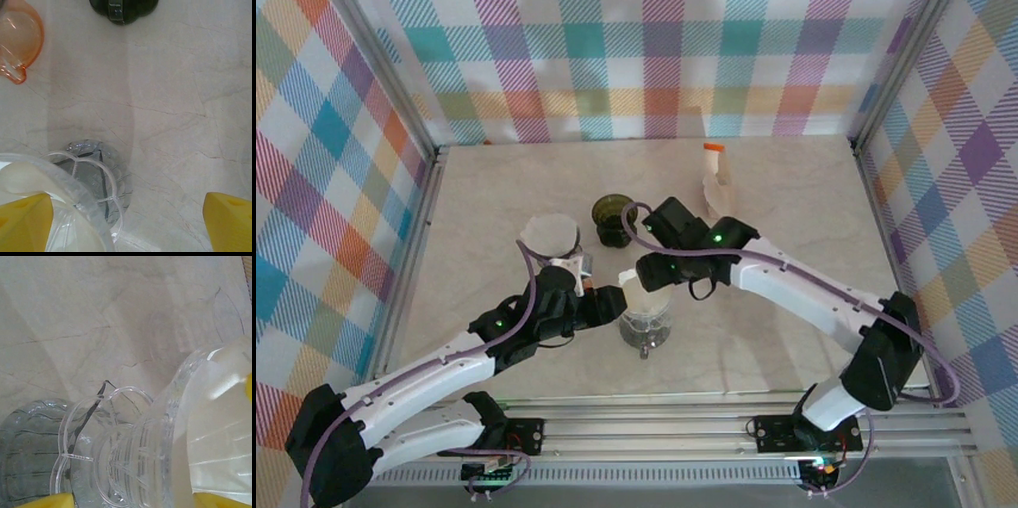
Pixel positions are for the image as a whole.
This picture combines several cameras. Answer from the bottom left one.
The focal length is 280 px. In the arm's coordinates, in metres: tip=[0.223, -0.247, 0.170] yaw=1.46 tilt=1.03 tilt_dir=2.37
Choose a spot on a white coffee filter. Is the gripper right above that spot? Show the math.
White coffee filter: at (229, 444)
Where the gripper would land: (132, 507)
Gap right in the image ≈ 0.067 m
Gap up in the image ≈ 0.028 m
Image right, in the arm's axes = (cos(yaw), sin(yaw)) = (cos(1.46), sin(1.46)) = (0.111, 0.994)
Image up, in the arm's axes = (-sin(yaw), cos(yaw)) = (-0.994, 0.111)
Move = gap right × image right + gap up × image up = 0.067 × (0.111, 0.994) + 0.028 × (-0.994, 0.111) = (-0.020, 0.070) m
Goal = tip + move = (0.223, -0.247) + (-0.020, 0.070) = (0.203, -0.177) m
Distance to move = √((-0.020)² + 0.070²) = 0.073 m
Lined up (within 0.02 m)? 0.073 ≥ 0.02, so no
